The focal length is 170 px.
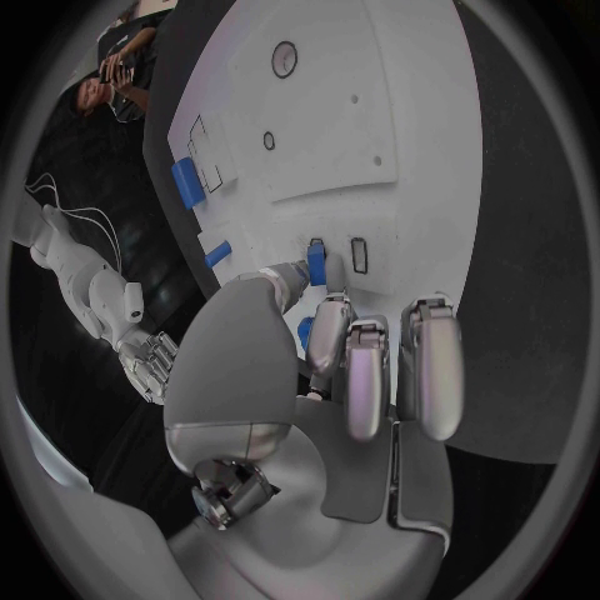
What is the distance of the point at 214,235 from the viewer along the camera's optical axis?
0.707 ft

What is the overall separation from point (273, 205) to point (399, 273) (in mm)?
114

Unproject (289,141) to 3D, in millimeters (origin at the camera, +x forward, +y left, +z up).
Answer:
(98, 9, 88)

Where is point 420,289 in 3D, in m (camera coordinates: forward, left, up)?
(0.102, -0.083, 0.007)

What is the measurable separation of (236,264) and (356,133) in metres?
0.187

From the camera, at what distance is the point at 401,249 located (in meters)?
0.099

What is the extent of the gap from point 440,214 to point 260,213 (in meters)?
0.149

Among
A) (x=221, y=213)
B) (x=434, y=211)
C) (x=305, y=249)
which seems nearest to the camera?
(x=434, y=211)

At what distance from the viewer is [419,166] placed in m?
0.069

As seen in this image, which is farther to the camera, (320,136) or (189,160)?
(189,160)

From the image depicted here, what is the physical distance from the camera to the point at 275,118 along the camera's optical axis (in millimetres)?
94

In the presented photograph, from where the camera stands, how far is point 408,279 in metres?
0.106

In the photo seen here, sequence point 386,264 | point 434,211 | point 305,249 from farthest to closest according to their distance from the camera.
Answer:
point 305,249 → point 386,264 → point 434,211

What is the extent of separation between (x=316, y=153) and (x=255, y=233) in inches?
4.04

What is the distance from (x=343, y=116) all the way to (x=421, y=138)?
44 mm

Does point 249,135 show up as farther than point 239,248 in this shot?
No

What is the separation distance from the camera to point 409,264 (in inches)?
3.95

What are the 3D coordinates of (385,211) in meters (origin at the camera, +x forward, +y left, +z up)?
(0.092, -0.051, 0.044)

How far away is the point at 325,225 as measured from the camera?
0.117 m

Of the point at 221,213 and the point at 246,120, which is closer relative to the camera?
the point at 246,120

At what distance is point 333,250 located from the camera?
124 mm

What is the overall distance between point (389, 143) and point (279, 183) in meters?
0.083

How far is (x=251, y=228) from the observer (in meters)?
0.175
